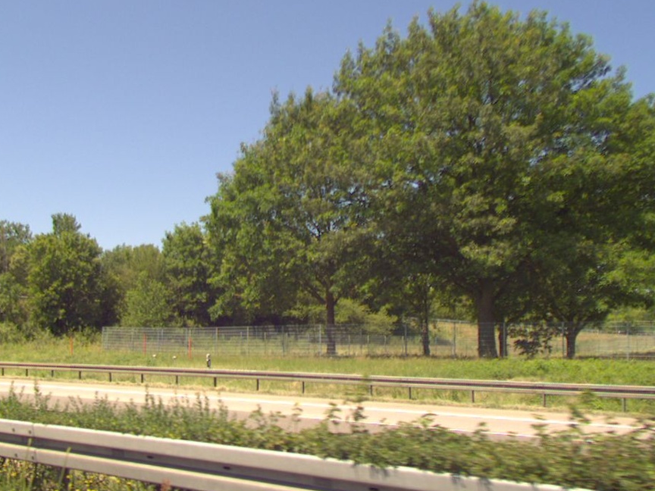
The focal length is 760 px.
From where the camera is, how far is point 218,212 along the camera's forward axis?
45.1m

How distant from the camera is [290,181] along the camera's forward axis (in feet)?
138

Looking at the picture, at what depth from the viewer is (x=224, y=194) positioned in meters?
50.7

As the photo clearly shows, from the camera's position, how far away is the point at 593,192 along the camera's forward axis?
43219 mm

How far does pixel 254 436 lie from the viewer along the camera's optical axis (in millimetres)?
12300

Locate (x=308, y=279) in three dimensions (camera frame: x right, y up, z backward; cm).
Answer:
(-129, -207, -4779)

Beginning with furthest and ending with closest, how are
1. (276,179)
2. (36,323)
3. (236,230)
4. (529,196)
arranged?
(36,323) → (236,230) → (276,179) → (529,196)

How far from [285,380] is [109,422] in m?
12.4

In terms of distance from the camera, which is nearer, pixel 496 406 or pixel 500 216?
pixel 496 406

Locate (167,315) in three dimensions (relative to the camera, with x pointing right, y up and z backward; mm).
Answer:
(-14252, -6024, -66284)

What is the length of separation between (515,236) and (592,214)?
28.1ft

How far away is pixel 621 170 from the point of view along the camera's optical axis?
120 ft

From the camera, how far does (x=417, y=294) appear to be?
56.2 meters

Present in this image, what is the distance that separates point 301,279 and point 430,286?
29.8 feet

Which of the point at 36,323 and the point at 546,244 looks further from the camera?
the point at 36,323

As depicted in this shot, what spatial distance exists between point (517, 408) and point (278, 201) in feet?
76.0

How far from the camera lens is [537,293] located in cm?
4145

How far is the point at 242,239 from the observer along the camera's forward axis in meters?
42.0

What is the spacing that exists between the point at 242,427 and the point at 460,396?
13.0m

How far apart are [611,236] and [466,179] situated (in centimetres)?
795

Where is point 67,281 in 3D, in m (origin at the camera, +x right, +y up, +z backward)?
(-26.66, -3.41, -74.89)

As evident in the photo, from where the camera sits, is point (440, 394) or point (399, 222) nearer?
point (440, 394)

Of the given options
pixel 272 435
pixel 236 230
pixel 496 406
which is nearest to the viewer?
pixel 272 435
